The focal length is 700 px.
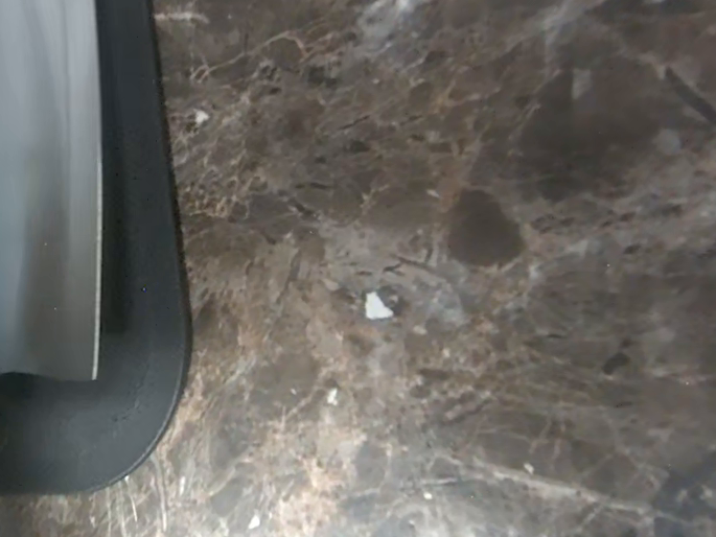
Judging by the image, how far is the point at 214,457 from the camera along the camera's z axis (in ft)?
0.600

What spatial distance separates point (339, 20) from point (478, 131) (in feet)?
0.134

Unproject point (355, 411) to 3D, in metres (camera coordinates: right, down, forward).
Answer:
(-0.002, 0.031, 0.176)

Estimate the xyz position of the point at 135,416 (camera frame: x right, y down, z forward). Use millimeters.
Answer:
(-60, 37, 186)

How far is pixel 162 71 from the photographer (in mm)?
180

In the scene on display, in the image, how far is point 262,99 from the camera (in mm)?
175

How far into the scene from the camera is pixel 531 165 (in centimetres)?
16.6

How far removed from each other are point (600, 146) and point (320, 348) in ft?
0.242

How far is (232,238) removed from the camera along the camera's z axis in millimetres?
179

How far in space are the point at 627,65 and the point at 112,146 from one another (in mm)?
123

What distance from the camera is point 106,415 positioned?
0.188m

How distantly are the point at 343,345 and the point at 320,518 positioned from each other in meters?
0.039

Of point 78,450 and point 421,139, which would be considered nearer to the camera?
point 421,139

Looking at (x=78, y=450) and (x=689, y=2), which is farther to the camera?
(x=78, y=450)

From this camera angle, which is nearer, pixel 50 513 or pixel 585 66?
pixel 585 66

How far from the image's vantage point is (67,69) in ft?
0.604

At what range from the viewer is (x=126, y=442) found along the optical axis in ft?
0.613

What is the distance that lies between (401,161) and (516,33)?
3.6 cm

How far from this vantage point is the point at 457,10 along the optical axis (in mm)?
167

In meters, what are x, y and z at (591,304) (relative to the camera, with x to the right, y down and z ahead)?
(0.046, 0.006, 0.165)

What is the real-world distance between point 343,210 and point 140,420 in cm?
7.5
